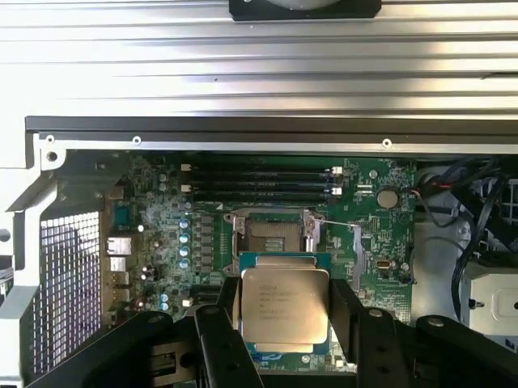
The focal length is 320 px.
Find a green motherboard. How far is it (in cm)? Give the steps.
Pixel: (179, 204)
Edge pixels: (132, 235), (413, 240)
Size in pixels = √((413 − 132)² + (240 − 235)²) = 281 px
Actual size ≈ 28.7 cm
Depth = focal length × actual size ÷ size in pixels = 320 × 28.7 ÷ 281 = 32.7 cm
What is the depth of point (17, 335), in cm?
18.5
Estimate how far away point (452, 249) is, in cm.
33.2
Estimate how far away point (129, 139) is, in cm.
17.9
